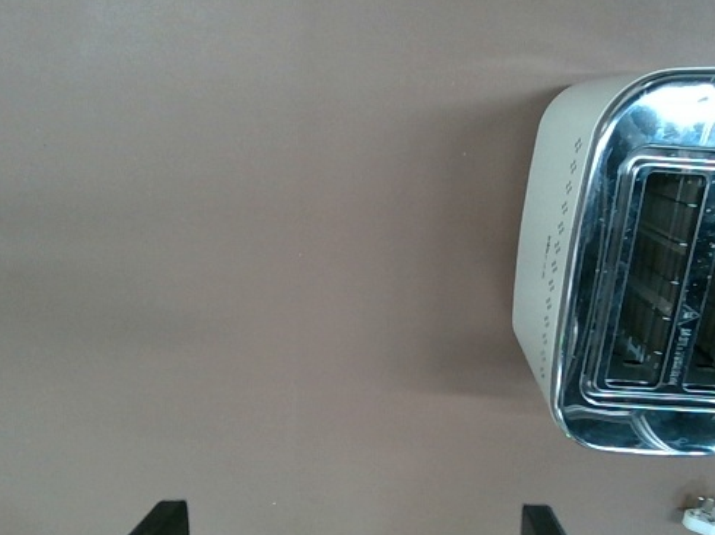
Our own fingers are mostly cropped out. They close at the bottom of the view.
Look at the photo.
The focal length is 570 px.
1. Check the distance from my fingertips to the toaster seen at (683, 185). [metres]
approximately 0.288 meters
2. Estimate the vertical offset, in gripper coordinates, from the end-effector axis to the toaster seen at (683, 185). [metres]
up 0.115 meters
